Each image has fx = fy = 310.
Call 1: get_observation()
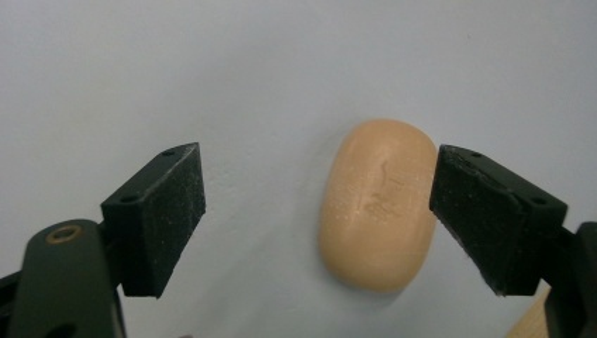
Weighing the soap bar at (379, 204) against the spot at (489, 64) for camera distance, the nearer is the soap bar at (379, 204).
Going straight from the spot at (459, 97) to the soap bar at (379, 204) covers 10.2 cm.
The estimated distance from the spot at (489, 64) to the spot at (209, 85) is 18.9 cm.
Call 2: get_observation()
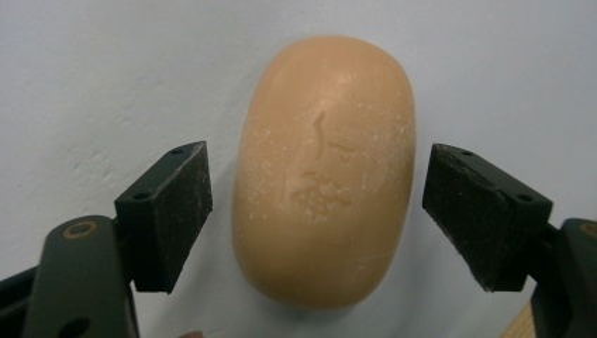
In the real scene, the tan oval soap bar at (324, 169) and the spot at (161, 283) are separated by 5.3 cm, point to point.
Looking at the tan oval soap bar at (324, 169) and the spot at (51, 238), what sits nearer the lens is the spot at (51, 238).
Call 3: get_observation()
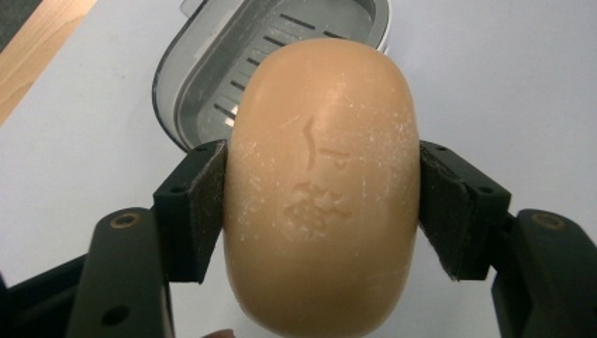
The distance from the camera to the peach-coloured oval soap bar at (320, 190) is 7.4 cm.
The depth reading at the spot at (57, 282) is 6.3 cm.
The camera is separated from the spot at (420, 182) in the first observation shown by 15.6 cm.
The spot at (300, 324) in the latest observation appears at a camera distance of 8.0 cm.
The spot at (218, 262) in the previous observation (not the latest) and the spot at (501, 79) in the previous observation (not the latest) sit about 13.4 cm from each other.
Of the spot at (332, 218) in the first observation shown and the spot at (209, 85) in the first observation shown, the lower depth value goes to the spot at (332, 218) in the first observation shown.
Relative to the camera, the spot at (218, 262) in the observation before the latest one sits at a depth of 11.9 cm.
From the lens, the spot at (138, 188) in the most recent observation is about 19.9 cm away.
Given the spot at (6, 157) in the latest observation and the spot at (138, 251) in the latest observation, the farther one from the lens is the spot at (6, 157) in the latest observation.
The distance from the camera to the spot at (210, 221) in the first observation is 17.6 cm.
